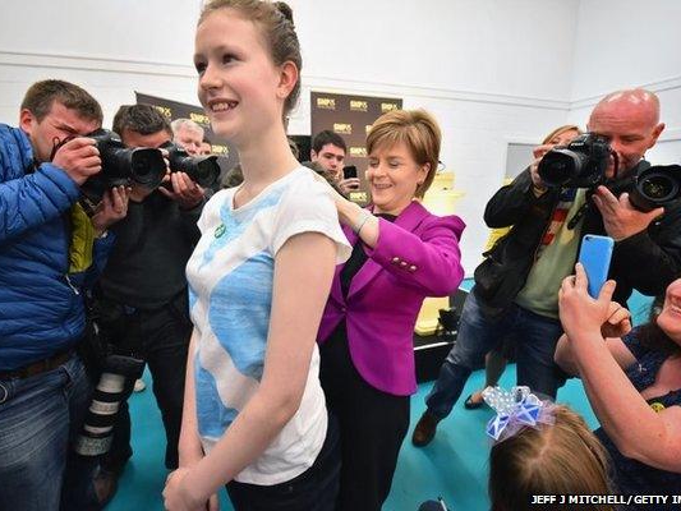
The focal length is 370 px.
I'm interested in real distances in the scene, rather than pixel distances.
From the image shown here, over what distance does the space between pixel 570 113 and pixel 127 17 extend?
21.0ft

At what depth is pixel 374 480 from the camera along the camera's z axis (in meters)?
1.08

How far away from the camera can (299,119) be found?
181 inches

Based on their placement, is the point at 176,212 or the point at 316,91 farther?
the point at 316,91

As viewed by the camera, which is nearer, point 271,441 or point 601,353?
point 271,441

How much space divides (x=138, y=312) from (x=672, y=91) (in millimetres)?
6702

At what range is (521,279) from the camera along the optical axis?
63.3 inches

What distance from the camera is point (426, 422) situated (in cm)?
214

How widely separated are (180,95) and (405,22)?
306 centimetres

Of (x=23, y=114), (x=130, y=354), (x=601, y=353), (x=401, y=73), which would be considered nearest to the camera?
(x=601, y=353)

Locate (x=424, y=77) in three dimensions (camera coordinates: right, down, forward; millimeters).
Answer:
(1156, -2463, 5207)

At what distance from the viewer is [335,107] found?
183 inches

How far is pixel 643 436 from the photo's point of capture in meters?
0.86

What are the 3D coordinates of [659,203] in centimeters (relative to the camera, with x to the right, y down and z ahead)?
(102, -17, 124)

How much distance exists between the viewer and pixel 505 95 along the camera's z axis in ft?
18.6

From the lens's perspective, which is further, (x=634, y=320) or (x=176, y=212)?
(x=634, y=320)

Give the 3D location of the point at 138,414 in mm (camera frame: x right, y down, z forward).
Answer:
(-1292, 1017, 2317)

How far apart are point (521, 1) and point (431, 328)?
5.24 m

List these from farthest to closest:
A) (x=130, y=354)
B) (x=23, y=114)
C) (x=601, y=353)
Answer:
(x=130, y=354), (x=23, y=114), (x=601, y=353)

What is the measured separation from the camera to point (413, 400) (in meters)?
2.54

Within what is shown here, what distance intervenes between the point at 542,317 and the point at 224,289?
1.49m

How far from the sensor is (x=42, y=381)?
3.29 ft

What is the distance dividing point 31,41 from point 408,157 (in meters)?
4.34
